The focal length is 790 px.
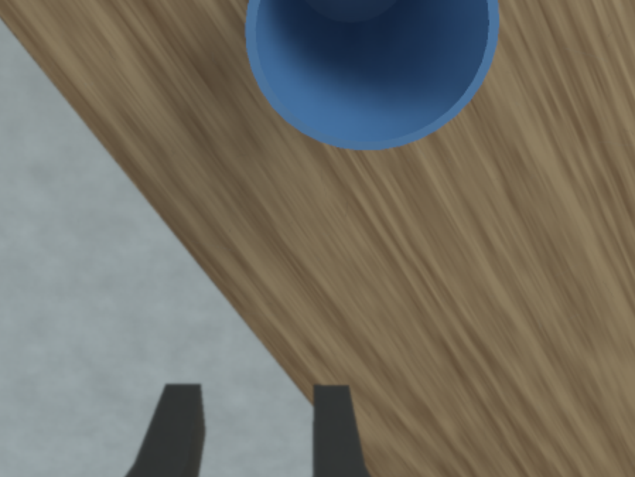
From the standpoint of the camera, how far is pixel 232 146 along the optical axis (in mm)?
348

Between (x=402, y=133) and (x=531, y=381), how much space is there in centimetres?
22.9

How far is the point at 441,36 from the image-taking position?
268 mm

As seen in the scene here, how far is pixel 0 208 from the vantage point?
1.355m

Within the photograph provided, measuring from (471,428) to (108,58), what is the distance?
27.9 cm

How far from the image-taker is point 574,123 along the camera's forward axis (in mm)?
348

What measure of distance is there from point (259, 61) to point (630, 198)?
21.4 cm

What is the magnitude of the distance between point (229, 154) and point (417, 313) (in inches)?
5.03

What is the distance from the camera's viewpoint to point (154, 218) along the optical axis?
137.6 centimetres

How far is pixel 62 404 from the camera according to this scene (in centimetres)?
160.3

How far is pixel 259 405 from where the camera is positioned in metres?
1.624

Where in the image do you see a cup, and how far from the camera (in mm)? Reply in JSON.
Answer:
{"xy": [371, 23], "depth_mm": 313}

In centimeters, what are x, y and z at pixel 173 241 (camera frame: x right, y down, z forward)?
(-25.4, 0.5, 140.2)

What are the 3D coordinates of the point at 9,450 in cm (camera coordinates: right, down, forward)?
(-64.4, 44.3, 166.9)

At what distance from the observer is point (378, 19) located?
0.313 m
